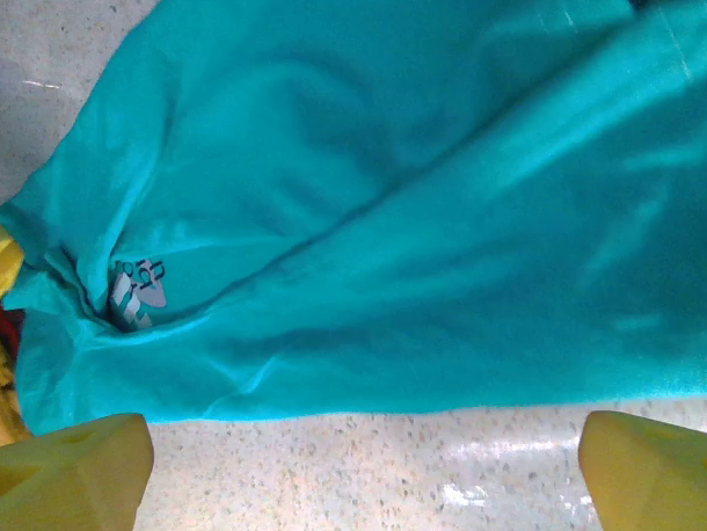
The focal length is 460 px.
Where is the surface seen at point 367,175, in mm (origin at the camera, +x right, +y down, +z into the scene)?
(6, -34, 172)

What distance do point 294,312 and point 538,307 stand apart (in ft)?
0.350

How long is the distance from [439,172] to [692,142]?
68 millimetres

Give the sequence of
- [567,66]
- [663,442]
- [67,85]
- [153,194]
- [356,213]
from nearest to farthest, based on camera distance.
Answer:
[663,442], [567,66], [356,213], [153,194], [67,85]

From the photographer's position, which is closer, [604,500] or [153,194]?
[604,500]

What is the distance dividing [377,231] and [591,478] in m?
0.103

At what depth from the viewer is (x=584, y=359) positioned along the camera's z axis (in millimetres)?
138

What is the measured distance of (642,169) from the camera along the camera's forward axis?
0.393 ft

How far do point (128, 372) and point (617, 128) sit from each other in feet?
1.049

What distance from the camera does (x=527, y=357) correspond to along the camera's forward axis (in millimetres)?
149

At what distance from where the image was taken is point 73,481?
0.071 metres

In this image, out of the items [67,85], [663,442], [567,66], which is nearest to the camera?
[663,442]

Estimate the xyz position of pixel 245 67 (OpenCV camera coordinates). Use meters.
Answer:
(-0.046, -0.085, 0.194)

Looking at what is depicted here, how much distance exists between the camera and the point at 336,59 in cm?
17.0

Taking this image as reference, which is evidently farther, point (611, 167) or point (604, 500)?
point (611, 167)

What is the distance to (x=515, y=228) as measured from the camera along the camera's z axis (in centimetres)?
14.4

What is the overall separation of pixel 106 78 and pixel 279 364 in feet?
0.588

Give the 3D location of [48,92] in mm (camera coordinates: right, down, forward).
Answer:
(-227, -129, 336)

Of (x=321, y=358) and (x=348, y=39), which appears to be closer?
(x=348, y=39)

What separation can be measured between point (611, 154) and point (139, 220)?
247 millimetres

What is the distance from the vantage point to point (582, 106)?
0.122 m

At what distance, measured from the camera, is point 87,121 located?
26.7cm

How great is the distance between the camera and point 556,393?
0.475 ft
